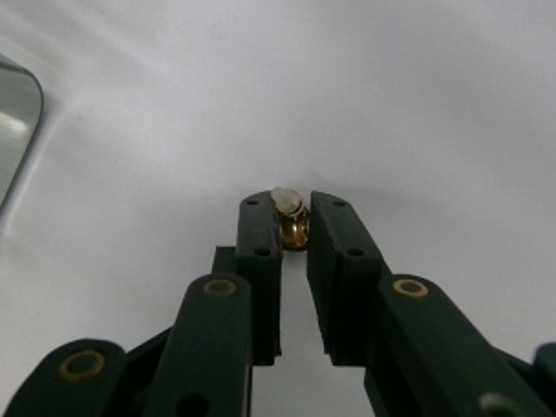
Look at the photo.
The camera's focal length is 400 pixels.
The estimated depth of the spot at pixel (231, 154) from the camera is 11.3 cm.
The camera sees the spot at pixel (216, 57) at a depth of 10.7 cm.
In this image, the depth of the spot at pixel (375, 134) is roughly 11.2 cm.
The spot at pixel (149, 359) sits 6.3 cm from the camera.
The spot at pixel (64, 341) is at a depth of 12.5 cm.
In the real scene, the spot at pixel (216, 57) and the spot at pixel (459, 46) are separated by 6.5 cm, point to point.
